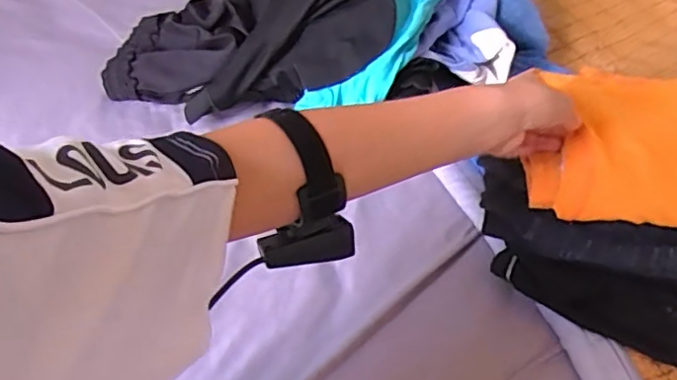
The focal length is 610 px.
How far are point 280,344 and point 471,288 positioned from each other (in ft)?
0.67

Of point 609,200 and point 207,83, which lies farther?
point 207,83

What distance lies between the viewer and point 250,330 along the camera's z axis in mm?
615

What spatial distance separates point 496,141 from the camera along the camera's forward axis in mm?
489

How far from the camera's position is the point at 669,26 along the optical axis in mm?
921

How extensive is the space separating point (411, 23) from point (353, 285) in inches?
11.90

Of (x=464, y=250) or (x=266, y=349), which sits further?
(x=464, y=250)

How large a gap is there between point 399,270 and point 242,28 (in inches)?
13.89

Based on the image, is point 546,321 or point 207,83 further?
point 207,83

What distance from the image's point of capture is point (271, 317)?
62.4cm

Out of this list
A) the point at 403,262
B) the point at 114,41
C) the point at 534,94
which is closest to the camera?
the point at 534,94

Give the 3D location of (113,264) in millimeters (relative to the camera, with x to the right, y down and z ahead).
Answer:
(-102, 33, 274)

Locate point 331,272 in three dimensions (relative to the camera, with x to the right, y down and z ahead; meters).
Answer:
(-0.008, 0.089, 0.656)

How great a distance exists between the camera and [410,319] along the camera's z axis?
2.004 ft

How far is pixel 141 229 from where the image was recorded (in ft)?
0.96

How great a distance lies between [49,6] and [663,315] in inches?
36.76

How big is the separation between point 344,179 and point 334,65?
1.116 ft

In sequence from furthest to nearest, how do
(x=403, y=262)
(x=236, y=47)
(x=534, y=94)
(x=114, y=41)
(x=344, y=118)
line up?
(x=114, y=41), (x=236, y=47), (x=403, y=262), (x=534, y=94), (x=344, y=118)

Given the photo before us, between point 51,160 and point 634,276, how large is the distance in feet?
1.77

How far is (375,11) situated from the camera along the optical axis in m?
0.70

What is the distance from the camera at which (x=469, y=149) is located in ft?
1.58

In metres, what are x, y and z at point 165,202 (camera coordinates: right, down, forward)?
(-0.087, 0.006, 0.304)

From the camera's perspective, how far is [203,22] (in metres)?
0.78
